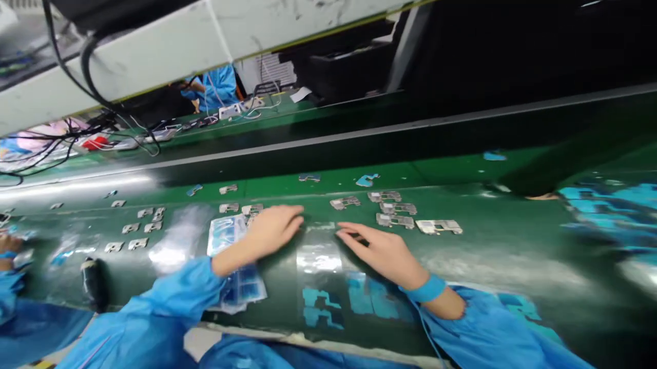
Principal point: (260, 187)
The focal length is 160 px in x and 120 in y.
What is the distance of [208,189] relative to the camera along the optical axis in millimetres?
627

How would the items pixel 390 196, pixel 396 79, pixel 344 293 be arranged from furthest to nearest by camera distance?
pixel 396 79 → pixel 390 196 → pixel 344 293

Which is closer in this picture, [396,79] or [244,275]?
[244,275]

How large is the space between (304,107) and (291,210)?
843 millimetres

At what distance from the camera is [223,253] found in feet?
1.033

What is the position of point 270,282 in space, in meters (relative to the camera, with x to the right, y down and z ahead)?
(0.021, 0.273, 0.355)

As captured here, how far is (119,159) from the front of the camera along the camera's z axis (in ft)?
4.224

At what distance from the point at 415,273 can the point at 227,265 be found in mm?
301

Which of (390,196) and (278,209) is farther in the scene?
(390,196)

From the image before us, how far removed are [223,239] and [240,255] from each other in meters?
0.155

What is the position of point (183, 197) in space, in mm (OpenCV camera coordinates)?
(-301, 51, 638)

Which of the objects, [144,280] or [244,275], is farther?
[144,280]

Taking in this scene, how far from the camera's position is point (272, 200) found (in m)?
0.506

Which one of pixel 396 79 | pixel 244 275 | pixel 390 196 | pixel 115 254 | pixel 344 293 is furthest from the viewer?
pixel 396 79

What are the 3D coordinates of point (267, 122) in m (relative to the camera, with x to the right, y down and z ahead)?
(0.038, -0.471, 0.898)

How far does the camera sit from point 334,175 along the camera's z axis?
51.2cm

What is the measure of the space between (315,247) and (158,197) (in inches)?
25.63

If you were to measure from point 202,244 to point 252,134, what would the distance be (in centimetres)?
118.2

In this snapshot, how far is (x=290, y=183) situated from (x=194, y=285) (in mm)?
409

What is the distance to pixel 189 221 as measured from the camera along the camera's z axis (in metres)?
0.538

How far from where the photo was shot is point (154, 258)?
1.585 feet

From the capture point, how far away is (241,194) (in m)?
0.554

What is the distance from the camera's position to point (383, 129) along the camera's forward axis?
57.6 cm
